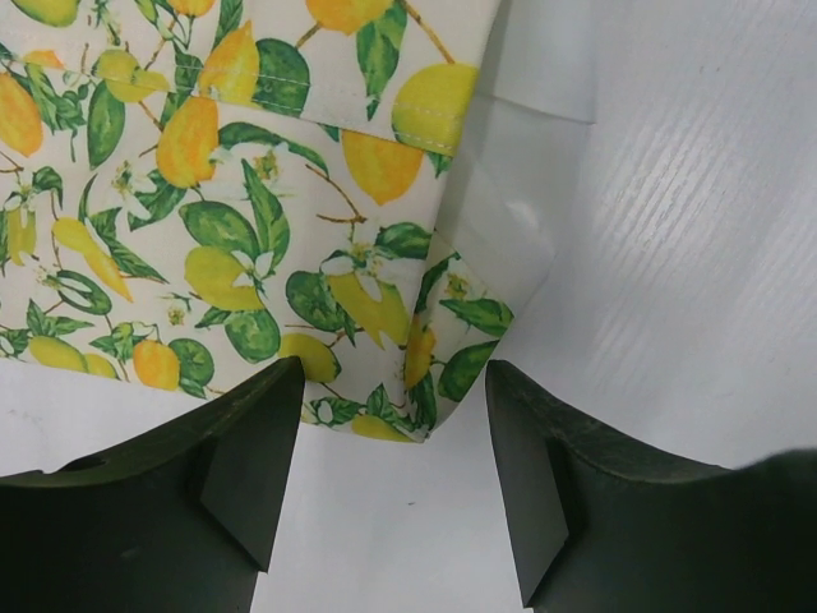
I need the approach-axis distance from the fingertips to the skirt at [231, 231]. It's 0.020 m.
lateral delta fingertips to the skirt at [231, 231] 0.043 m left, roughly.
